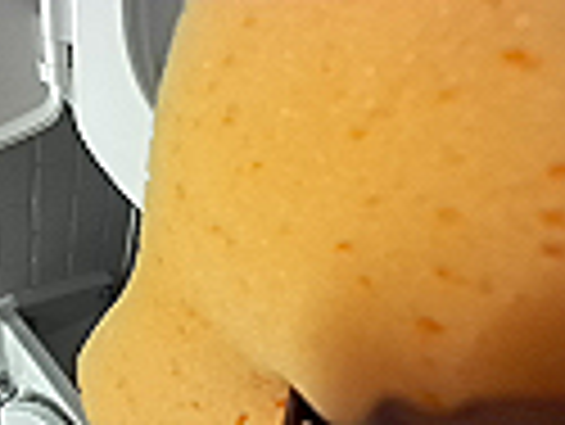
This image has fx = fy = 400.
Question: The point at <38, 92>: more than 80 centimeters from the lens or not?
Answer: no

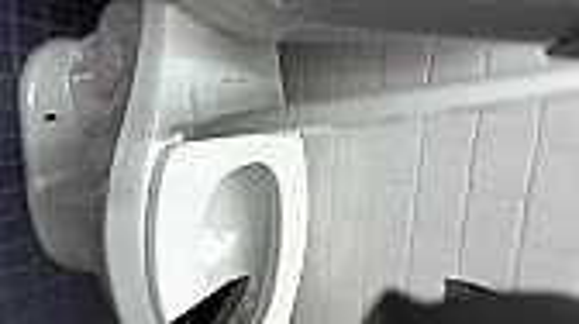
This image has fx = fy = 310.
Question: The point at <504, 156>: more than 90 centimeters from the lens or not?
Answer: no

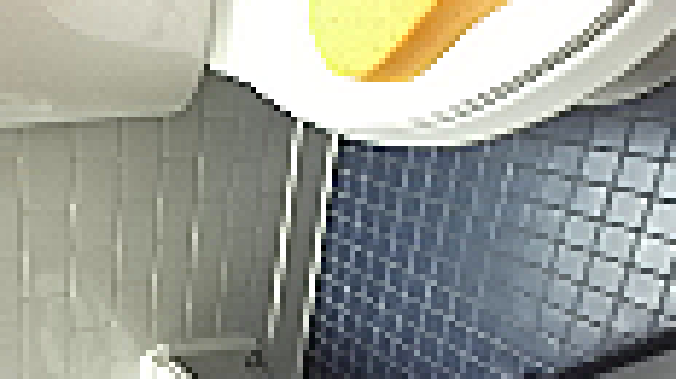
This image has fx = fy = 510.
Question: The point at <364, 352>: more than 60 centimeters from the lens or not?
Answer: yes

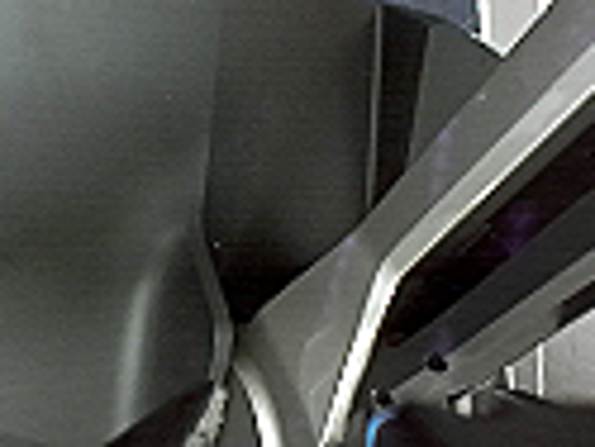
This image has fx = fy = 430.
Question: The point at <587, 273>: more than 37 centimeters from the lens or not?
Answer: no

